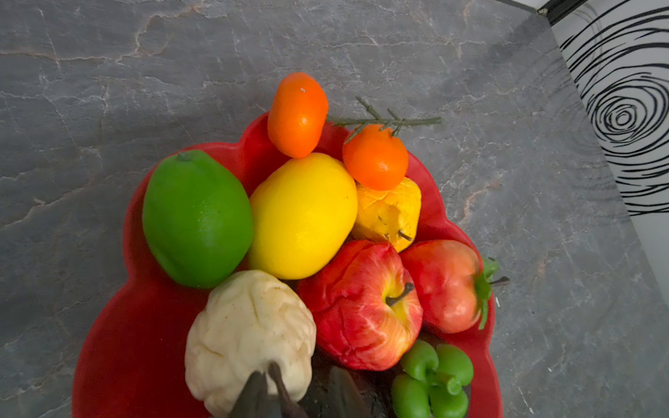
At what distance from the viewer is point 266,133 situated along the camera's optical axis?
19.3cm

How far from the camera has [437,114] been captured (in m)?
0.365

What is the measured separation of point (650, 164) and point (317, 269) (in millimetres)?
620

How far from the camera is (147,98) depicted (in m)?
0.209

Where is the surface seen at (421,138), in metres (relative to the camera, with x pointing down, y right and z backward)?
(-0.068, 0.087, -0.341)

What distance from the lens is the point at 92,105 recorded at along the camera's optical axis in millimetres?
190

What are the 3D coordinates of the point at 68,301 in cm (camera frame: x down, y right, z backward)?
(4.8, -14.6, -16.1)

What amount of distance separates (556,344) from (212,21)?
0.439m

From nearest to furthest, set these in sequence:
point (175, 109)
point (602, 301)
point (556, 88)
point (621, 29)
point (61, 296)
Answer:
point (61, 296), point (175, 109), point (602, 301), point (556, 88), point (621, 29)

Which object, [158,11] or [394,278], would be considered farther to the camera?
[158,11]

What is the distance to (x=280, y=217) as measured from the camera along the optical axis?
0.169m

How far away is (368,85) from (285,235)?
21.0cm

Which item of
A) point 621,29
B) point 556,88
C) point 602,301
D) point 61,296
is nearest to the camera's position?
point 61,296

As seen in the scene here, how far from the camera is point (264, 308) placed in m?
0.140

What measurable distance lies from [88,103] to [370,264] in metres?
0.202

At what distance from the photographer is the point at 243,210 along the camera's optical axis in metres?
0.156

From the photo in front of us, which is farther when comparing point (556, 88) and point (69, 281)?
point (556, 88)

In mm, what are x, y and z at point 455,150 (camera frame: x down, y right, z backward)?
(-59, 128, -363)

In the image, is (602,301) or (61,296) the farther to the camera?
(602,301)

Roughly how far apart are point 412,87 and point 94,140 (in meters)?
0.302

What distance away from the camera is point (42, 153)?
0.170 meters

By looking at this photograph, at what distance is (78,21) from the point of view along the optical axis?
0.199m

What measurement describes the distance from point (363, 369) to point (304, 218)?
0.311ft
